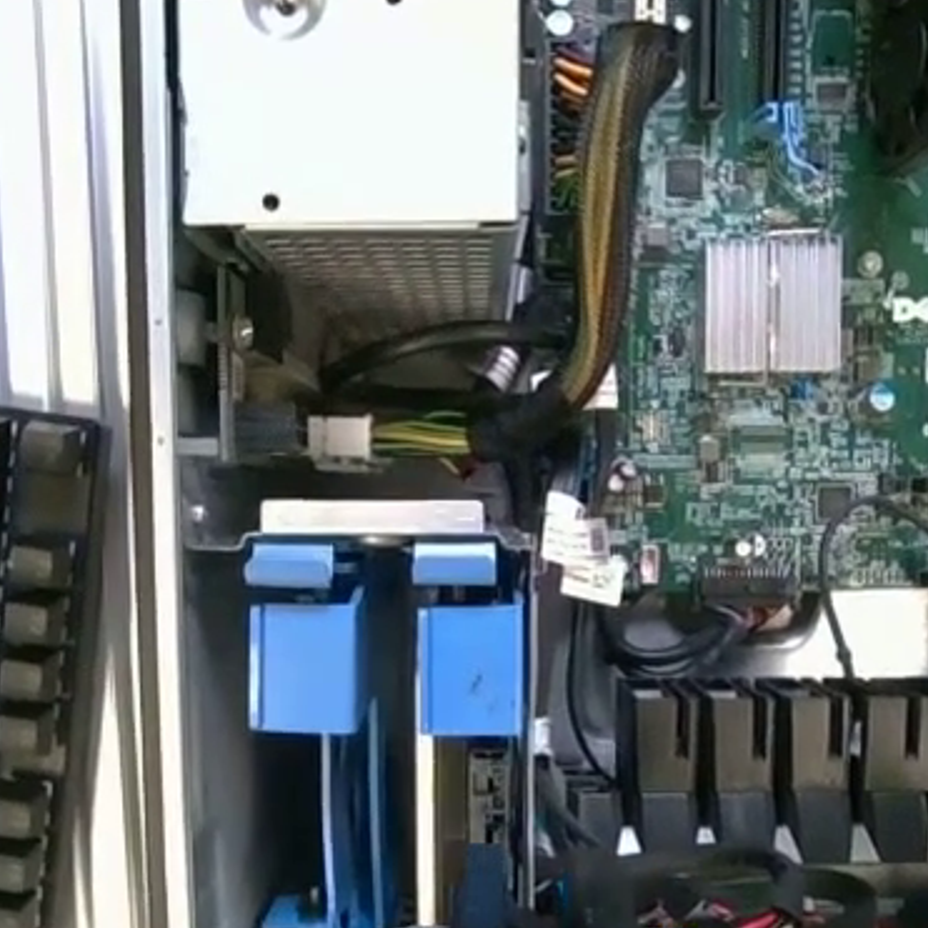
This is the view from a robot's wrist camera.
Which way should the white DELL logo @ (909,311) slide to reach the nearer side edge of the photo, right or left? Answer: right
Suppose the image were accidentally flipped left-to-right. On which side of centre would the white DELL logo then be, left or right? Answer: left
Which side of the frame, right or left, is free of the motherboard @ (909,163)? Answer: left
